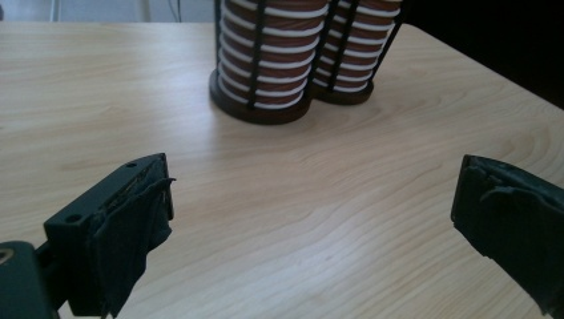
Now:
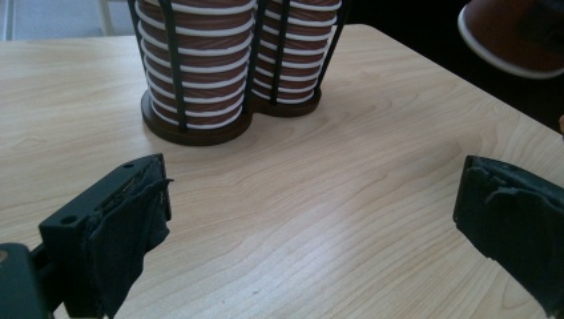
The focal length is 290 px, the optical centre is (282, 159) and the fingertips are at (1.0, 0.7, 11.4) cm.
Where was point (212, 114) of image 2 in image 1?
[279, 95]
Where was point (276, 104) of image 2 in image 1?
[332, 92]
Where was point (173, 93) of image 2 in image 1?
[249, 72]
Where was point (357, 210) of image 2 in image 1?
[416, 194]
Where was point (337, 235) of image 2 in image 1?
[400, 215]
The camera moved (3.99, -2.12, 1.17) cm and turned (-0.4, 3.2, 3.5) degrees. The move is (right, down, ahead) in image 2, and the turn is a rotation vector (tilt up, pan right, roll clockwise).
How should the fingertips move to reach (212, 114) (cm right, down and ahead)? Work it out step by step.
Match in image 1: (279, 95)
Lens distortion: small
With the camera's turn undone = (279, 95) rotated by (0.4, -3.2, -3.5) degrees = (259, 94)
Parallax in x = 259 - 212 = 47 px
Pixels from centre = 259 - 282 = -23 px
Depth = (focal length × move right - pixels from centre × move ahead) / parallax = (290 × 3.99 - (-23) × 1.17) / 47 = (1157.1 - (-26.91)) / 47 = 1184.01 / 47 = 25.2 cm
Right of the camera = (x - centre x) × depth / focal length = (212 - 282) × 25.2 / 290 = -6.1 cm
Down from the camera = (y - centre y) × depth / focal length = (114 - 159) × 25.2 / 290 = -3.9 cm
Offset = (right, down, depth) - fingertips = (-6.1, -3.9, 25.2) - (1.0, 0.7, 11.4) = (-7.1, -4.6, 13.8) cm
Between the fingers? no
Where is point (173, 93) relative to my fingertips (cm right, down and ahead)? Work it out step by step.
Match in image 1: (249, 72)
Lens distortion: small
With the camera's turn undone = (249, 72) rotated by (0.4, -3.2, -3.5) degrees = (227, 72)
Parallax in x = 227 - 173 = 54 px
Pixels from centre = 227 - 282 = -55 px
Depth = (focal length × move right - pixels from centre × move ahead) / parallax = (290 × 3.99 - (-55) × 1.17) / 54 = (1157.1 - (-64.35)) / 54 = 1221.45 / 54 = 22.6 cm
Right of the camera = (x - centre x) × depth / focal length = (173 - 282) × 22.6 / 290 = -8.5 cm
Down from the camera = (y - centre y) × depth / focal length = (93 - 159) × 22.6 / 290 = -5.1 cm
Offset = (right, down, depth) - fingertips = (-8.5, -5.1, 22.6) - (1.0, 0.7, 11.4) = (-9.5, -5.8, 11.2) cm
Between the fingers? no
